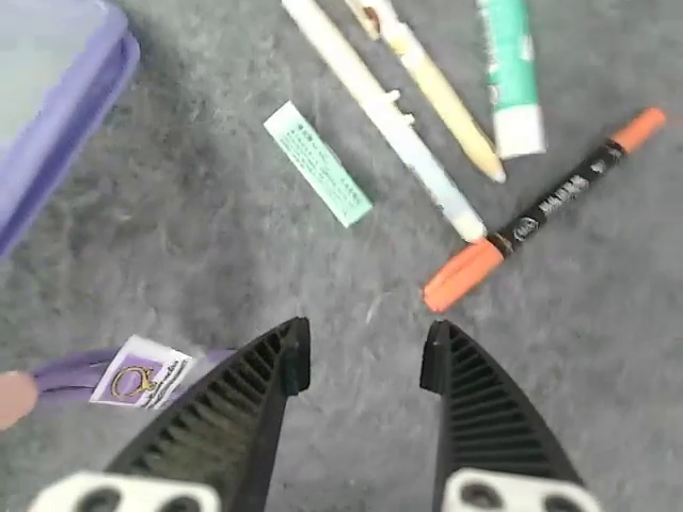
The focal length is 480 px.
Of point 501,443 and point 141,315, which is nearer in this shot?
point 501,443

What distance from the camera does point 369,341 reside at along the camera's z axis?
23.6cm

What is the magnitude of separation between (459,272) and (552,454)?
0.477 feet

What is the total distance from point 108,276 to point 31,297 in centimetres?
3.7

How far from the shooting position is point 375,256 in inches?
9.15

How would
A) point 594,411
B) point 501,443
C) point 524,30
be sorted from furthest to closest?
1. point 594,411
2. point 524,30
3. point 501,443

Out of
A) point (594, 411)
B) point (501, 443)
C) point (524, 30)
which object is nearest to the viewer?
point (501, 443)

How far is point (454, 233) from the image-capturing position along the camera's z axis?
233mm

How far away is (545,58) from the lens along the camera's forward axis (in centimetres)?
22.9

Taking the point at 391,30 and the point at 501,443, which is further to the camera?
the point at 391,30

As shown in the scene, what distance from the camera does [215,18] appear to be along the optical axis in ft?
0.729

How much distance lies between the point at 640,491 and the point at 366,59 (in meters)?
0.256

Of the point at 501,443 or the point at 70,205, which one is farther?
the point at 70,205

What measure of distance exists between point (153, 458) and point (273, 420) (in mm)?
29

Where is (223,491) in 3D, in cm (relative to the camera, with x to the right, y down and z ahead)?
(-2.0, 3.7, 7.5)

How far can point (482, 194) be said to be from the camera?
23.2 cm

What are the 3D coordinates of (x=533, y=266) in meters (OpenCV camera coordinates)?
(0.088, 0.005, 0.235)

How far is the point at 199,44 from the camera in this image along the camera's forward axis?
0.730 feet

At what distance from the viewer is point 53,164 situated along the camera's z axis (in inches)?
7.47

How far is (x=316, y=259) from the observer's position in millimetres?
232

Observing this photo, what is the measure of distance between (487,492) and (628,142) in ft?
0.679

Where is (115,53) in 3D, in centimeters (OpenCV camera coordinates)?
(-10.0, -8.6, 20.4)

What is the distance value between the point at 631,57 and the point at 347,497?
10.05 inches
